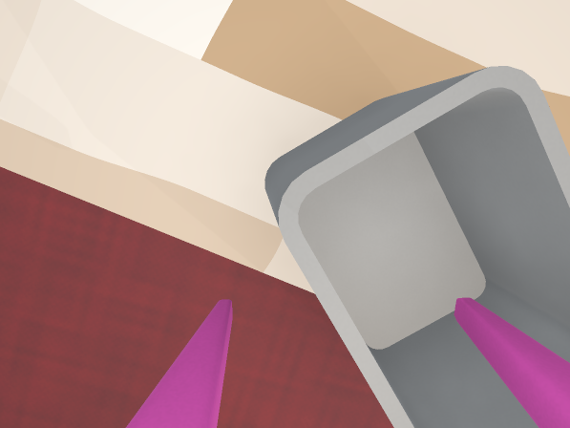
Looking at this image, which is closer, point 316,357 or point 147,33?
point 147,33

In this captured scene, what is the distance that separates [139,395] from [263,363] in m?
0.052

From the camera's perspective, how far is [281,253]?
6.17 inches

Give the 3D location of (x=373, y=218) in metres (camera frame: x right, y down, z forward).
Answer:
(0.033, 0.002, 0.154)

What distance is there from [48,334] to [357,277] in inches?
4.80

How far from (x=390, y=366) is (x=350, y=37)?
0.391ft

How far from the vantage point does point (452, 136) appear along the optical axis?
124mm

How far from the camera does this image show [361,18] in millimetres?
144

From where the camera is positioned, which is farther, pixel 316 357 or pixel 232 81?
pixel 316 357

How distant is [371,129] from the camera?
89 millimetres

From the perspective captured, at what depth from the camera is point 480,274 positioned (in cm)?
16.2

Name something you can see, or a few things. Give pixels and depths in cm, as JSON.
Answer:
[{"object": "bin", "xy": [449, 240], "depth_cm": 15.9}]

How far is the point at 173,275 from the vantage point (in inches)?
6.10

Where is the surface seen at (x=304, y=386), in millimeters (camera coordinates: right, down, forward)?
(8, 71, 169)

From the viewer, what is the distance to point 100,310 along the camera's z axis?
0.155m

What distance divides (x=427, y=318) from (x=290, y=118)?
94 mm

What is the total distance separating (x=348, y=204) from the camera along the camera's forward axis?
15.2cm
